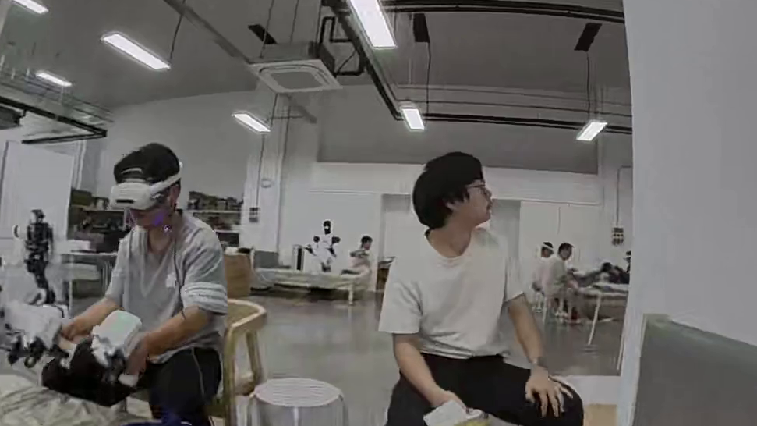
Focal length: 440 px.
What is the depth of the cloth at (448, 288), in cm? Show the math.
True span ≈ 41.4 cm
Opposite edges: (388, 278), (510, 300)
Span in the image = √((510 − 388)² + (300 − 278)²) = 124 px
Depth = focal length × true span / span in the image = 440 × 41.4 / 124 = 146.9 cm
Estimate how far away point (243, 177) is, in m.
9.813
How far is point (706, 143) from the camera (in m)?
0.889
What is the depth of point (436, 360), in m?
1.450
